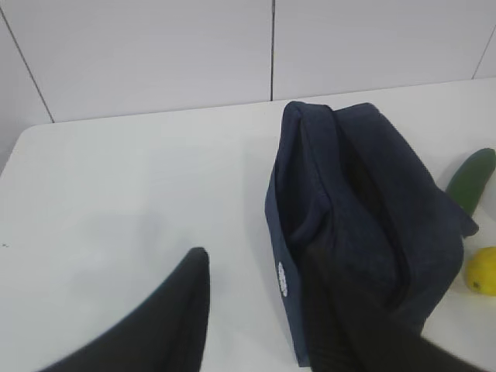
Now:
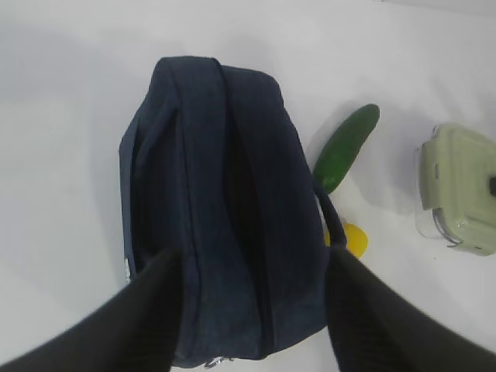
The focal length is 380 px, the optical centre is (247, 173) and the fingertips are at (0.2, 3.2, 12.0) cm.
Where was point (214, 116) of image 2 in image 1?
[327, 128]
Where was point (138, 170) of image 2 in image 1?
[280, 185]
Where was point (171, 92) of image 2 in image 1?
[294, 112]
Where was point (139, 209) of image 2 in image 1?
[284, 207]
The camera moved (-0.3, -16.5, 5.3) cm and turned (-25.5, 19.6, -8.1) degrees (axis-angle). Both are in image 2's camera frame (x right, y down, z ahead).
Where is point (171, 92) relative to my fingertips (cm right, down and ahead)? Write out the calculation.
Match in image 1: (294, 112)
Lens distortion: small
With the camera's turn undone = (294, 112) rotated by (25.5, -19.6, 8.1) degrees = (181, -94)
Parallax in y = -94 - 92 = -186 px
Pixels from centre = -94 - 173 = -267 px
Depth = (focal length * move down - pixels from centre * move ahead) / parallax = (380 * (-16.5) - (-267) * 5.3) / (-186) = (-6270 - (-1415.1)) / (-186) = -4854.9 / (-186) = 26.1 cm
Right of the camera = (x - centre x) * depth / focal length = (171 - 247) * 26.1 / 380 = -5.2 cm
Down from the camera = (y - centre y) * depth / focal length = (92 - 173) * 26.1 / 380 = -5.6 cm
From the fingertips = (right, down, depth) - fingertips = (-5.2, -5.6, 26.1) - (0.2, 3.2, 12.0) = (-5.4, -8.8, 14.1) cm
If I closed now, would that point be between the fingertips? no
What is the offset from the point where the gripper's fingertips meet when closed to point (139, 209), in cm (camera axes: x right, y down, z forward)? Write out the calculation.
Match in image 1: (284, 207)
Lens distortion: small
With the camera's turn undone = (284, 207) rotated by (25.5, -19.6, 8.1) degrees = (156, 24)
Parallax in y = 24 - 209 = -185 px
Pixels from centre = 24 - 173 = -149 px
Depth = (focal length * move down - pixels from centre * move ahead) / parallax = (380 * (-16.5) - (-149) * 5.3) / (-185) = (-6270 - (-789.7)) / (-185) = -5480.3 / (-185) = 29.6 cm
Right of the camera = (x - centre x) * depth / focal length = (139 - 247) * 29.6 / 380 = -8.4 cm
Down from the camera = (y - centre y) * depth / focal length = (209 - 173) * 29.6 / 380 = 2.8 cm
From the fingertips = (right, down, depth) - fingertips = (-8.4, 2.8, 29.6) - (0.2, 3.2, 12.0) = (-8.6, -0.4, 17.6) cm
If I closed now, would that point be between the fingertips? no
